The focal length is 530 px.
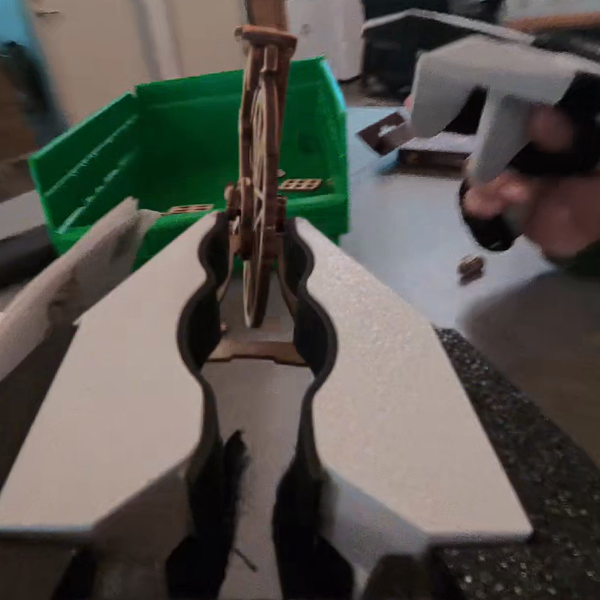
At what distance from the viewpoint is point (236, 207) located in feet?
0.452

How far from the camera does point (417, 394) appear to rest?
0.085 m

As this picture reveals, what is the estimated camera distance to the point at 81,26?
3.856m

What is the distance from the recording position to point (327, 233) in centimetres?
35.9

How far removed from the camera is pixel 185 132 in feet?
1.932

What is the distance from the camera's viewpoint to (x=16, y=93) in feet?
11.723

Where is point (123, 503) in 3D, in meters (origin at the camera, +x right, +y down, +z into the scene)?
(-0.022, 0.025, 0.065)

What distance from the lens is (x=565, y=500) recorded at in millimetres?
71

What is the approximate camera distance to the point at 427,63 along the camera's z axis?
20.8cm

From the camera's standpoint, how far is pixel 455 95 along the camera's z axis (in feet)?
0.915

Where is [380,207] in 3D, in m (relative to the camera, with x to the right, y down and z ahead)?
(0.065, -0.080, 0.456)
